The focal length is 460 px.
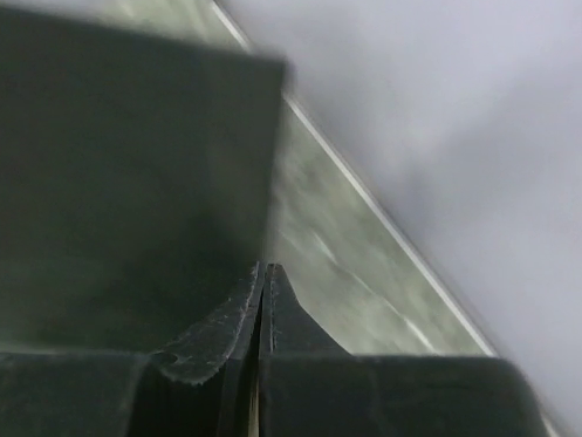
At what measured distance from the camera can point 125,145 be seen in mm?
207

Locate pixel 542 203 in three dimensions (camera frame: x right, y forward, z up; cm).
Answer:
(16.5, 30.2, 1.0)

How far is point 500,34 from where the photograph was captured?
0.26 m

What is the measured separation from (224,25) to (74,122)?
0.28 metres

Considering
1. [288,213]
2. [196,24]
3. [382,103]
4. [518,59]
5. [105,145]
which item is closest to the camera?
[105,145]

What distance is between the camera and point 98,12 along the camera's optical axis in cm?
41.1

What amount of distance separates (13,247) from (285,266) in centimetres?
24.2

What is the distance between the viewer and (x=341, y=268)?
1.335 ft

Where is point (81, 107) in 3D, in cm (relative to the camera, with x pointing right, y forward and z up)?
(-9.6, 20.8, 5.1)

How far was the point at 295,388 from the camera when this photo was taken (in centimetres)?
3.2

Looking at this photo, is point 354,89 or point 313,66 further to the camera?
point 313,66

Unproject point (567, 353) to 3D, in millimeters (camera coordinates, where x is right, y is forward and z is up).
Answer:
(216, 361, -106)

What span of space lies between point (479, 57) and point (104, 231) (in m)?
0.23

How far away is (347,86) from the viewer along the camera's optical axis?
15.67 inches

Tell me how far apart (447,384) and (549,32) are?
0.26 meters

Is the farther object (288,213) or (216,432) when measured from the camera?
(288,213)

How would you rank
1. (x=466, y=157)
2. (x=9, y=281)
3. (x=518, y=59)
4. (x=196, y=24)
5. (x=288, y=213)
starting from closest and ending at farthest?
(x=9, y=281) < (x=518, y=59) < (x=466, y=157) < (x=288, y=213) < (x=196, y=24)

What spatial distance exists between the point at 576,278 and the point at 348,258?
0.17 metres

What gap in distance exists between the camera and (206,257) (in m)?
0.20

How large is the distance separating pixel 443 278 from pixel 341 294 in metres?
0.10

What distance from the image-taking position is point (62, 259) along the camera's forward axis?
0.610 feet

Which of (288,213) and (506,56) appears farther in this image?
(288,213)

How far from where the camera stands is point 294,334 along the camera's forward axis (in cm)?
8.9
